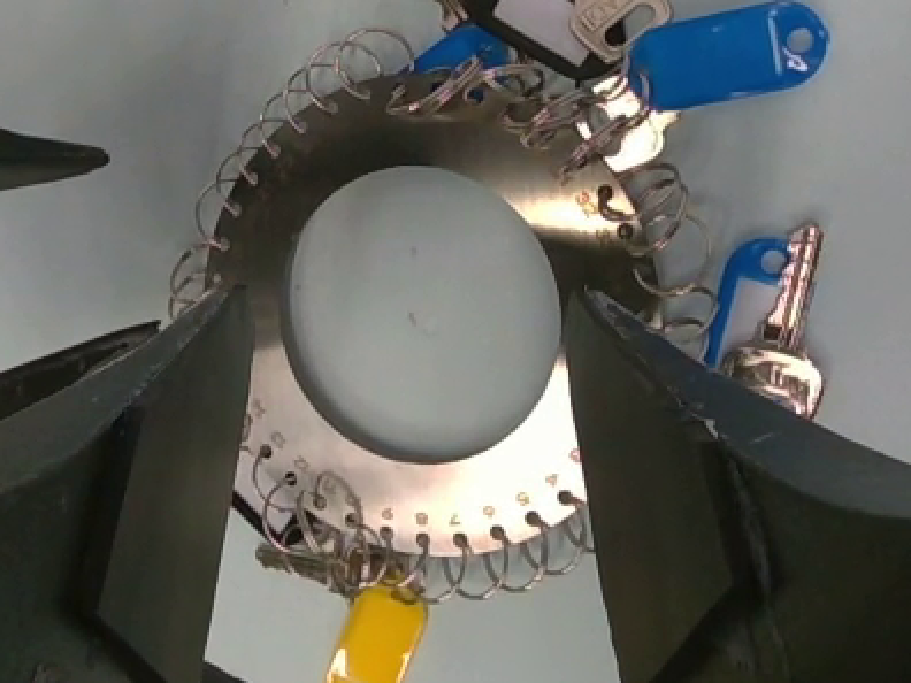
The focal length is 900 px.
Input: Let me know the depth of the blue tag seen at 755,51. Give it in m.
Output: The blue tag seen at 755,51 sits about 0.222 m away.
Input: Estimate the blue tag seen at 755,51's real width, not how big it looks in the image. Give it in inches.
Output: roughly 0.8 in
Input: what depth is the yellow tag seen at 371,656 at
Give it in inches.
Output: About 10.6 in.
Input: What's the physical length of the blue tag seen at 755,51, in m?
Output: Approximately 0.044 m.
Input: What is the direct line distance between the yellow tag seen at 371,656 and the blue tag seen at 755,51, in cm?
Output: I'd say 20.5 cm.
